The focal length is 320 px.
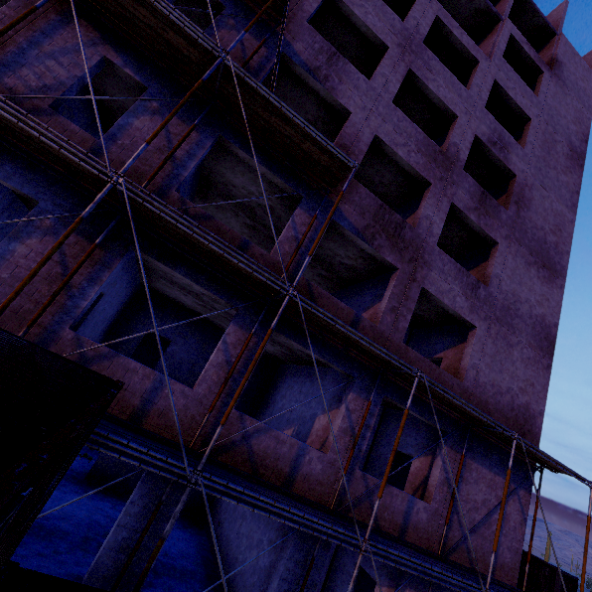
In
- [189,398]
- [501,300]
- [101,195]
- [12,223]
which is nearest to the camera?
[101,195]

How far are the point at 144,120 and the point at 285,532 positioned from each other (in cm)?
1167

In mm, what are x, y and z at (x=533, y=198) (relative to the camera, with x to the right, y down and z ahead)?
(11152, -4587, 14691)

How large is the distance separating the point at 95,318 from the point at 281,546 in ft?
28.8

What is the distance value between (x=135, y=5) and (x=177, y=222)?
545 centimetres

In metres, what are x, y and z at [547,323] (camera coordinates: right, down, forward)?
(10.87, 1.18, 13.51)

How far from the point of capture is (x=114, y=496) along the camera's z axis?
12.6 metres

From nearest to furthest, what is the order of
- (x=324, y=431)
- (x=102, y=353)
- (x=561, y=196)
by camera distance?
(x=102, y=353)
(x=324, y=431)
(x=561, y=196)

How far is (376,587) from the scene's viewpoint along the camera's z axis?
10.1 metres

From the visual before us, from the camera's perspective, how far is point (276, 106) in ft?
26.2

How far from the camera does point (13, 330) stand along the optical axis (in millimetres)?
6412

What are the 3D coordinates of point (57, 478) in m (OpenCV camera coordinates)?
(-2.78, 2.13, 3.76)

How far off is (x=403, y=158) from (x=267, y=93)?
606cm

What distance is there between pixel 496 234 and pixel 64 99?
1501cm

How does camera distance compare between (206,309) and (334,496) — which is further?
(206,309)

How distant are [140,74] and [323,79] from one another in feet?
18.8

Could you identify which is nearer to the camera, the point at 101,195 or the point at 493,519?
the point at 101,195

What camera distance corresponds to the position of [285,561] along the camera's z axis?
770 centimetres

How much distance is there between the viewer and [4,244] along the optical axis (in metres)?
6.59

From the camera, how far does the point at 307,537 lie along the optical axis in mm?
7986

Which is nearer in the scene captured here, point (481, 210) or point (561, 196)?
point (481, 210)

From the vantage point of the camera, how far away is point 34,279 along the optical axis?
6.69 metres

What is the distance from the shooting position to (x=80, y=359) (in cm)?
677
